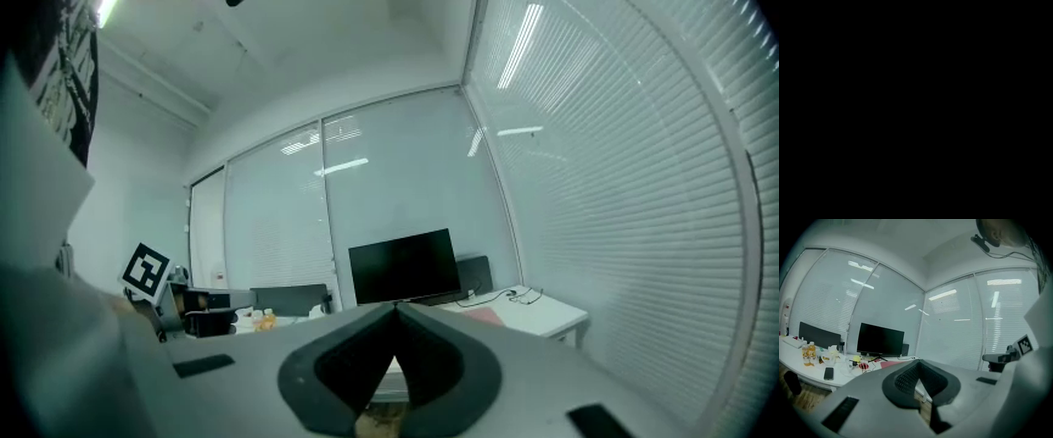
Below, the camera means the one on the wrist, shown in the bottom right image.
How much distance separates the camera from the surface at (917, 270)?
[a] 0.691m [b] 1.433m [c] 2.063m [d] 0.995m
[b] 1.433m
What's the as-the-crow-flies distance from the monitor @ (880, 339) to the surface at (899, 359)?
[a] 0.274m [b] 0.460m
[b] 0.460m
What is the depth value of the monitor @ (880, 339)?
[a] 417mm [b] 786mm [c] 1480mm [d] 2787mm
[b] 786mm
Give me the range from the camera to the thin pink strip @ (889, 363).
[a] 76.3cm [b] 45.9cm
[a] 76.3cm
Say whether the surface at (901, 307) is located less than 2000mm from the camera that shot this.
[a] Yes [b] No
[a] Yes
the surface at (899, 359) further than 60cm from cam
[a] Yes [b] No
[a] Yes
